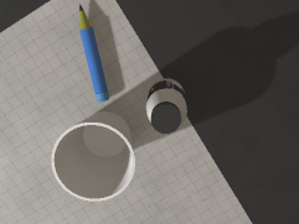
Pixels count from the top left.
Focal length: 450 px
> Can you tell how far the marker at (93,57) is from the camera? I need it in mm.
525 mm
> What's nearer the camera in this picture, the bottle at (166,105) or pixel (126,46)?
The bottle at (166,105)
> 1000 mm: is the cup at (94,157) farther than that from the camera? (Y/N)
N
